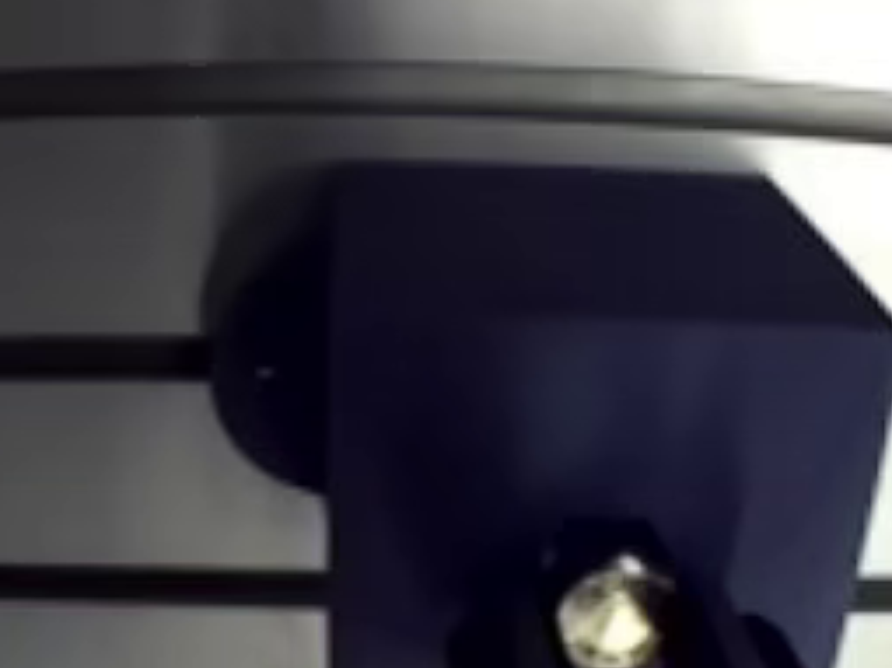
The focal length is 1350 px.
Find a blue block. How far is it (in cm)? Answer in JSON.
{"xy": [596, 410], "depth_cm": 16.8}
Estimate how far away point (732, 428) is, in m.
0.169
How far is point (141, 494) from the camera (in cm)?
25.5
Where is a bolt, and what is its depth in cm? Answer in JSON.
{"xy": [613, 610], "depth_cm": 16.9}
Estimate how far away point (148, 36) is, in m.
0.209
